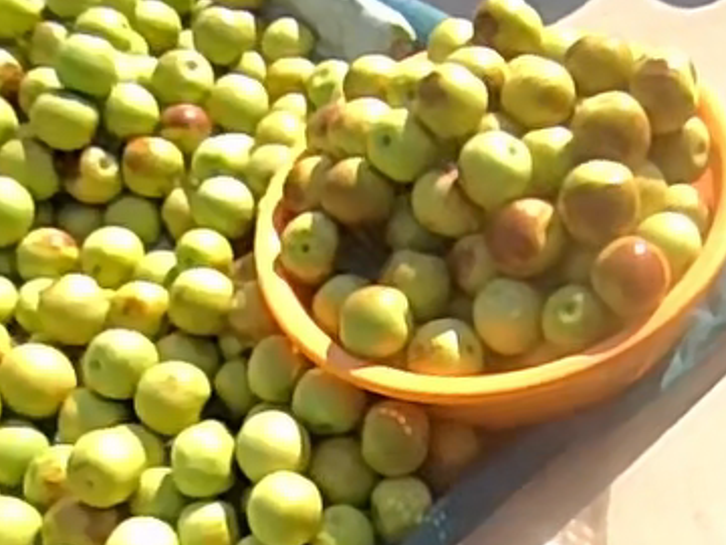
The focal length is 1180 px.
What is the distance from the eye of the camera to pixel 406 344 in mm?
608

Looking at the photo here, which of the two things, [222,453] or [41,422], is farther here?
[41,422]

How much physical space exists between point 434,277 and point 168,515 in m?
0.185

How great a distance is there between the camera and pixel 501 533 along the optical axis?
0.595 metres

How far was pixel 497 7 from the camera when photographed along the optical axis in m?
0.676

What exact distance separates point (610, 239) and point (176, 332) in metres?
0.272

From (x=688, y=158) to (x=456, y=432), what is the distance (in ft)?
0.644

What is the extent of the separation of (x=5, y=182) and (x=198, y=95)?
14.1cm

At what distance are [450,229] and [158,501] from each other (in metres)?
0.207

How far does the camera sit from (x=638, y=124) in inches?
23.15

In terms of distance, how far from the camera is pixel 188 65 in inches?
32.23

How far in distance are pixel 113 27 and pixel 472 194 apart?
338 millimetres

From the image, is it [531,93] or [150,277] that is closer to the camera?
[531,93]

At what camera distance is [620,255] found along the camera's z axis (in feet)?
1.847

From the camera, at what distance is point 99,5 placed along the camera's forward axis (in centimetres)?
83.3

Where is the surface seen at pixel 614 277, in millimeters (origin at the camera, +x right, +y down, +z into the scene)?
(122, 2, 564)

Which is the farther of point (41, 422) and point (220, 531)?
point (41, 422)

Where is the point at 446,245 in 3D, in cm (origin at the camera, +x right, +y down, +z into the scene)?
(4.5, -1.5, 63.5)

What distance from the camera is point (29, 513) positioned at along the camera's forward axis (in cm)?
64.4

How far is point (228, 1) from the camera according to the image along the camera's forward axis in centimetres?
91.9

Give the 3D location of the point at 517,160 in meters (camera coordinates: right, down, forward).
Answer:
(0.078, -0.056, 0.592)
